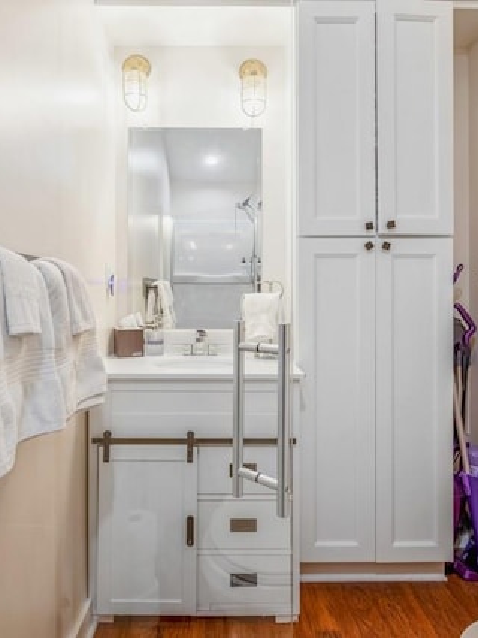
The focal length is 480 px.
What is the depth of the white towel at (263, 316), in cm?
205.3
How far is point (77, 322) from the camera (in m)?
1.05
